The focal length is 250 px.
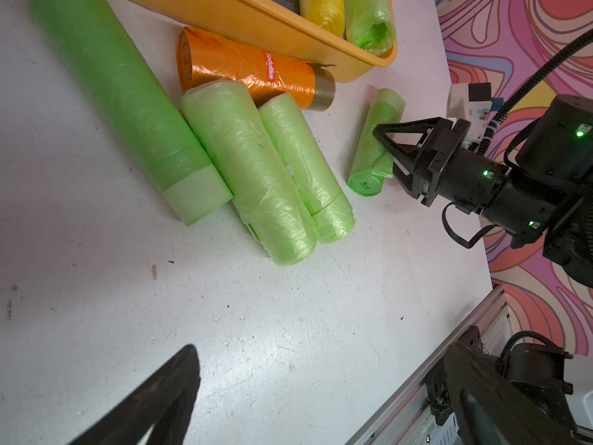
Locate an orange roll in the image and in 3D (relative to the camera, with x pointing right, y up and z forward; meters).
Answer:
(248,69), at (-0.039, 0.119, 0.210)

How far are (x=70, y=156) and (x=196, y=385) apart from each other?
0.164 m

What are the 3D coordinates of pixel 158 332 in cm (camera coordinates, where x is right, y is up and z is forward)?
(-9.7, -7.3, 18.9)

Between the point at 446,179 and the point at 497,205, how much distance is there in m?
0.058

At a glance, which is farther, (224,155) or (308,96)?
(308,96)

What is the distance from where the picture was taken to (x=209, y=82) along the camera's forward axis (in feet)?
0.586

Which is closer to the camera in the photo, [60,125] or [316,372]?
[60,125]

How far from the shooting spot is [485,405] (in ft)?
0.223

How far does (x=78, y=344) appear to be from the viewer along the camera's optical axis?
6.55 inches

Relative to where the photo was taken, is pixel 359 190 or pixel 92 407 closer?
pixel 92 407

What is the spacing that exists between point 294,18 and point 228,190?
0.142 metres

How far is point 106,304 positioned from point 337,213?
0.184 m

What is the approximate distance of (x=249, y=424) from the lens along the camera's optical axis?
0.214 meters

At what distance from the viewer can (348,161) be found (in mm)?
323

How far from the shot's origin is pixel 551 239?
226 millimetres

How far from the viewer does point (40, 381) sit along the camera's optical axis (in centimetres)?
15.7

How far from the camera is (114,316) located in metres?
0.177

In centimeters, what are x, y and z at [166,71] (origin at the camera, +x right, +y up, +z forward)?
(-10.5, 11.6, 21.4)
